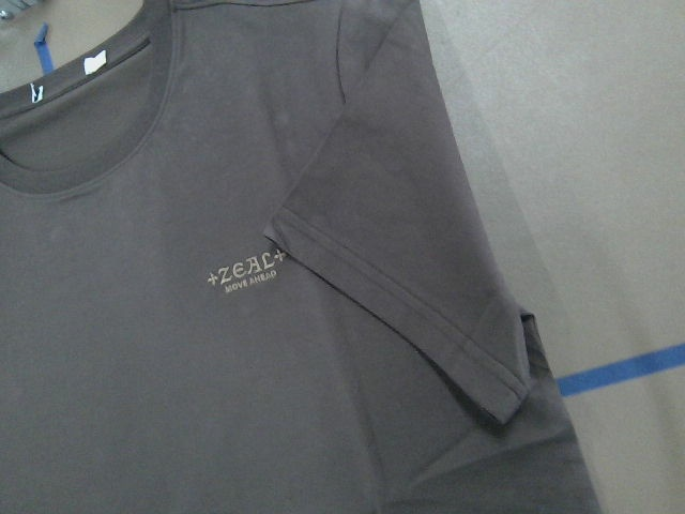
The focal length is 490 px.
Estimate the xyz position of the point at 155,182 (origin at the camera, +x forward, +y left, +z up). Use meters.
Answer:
(0.333, 0.127, 0.049)

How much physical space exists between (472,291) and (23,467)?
319 millimetres

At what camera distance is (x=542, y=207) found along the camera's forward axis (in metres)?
0.266

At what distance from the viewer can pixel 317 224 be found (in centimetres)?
29.8

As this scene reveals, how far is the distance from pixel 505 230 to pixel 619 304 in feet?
0.220

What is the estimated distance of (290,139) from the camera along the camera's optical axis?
31.1 cm

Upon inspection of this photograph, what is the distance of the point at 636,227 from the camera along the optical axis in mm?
253

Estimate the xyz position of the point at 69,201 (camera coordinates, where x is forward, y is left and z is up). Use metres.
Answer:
(0.351, 0.195, 0.038)

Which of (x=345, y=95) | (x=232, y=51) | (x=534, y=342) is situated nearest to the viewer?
(x=534, y=342)

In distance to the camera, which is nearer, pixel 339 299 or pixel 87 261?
pixel 339 299

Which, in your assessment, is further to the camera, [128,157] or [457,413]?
[128,157]

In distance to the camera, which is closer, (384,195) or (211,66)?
(384,195)

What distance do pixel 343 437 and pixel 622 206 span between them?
194 mm

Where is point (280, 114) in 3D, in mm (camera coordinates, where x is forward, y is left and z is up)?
(315, 40, 90)

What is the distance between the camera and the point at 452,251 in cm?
27.5

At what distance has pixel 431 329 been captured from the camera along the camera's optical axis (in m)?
0.271

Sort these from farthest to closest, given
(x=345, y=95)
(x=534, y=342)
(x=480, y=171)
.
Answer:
(x=345, y=95)
(x=480, y=171)
(x=534, y=342)

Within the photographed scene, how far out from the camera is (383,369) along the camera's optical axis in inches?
10.92

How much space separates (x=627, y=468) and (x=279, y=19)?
0.326 metres

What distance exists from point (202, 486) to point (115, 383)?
0.290 ft

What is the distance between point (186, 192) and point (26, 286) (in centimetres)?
14.1

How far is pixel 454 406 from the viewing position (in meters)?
0.264

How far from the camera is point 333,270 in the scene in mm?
291
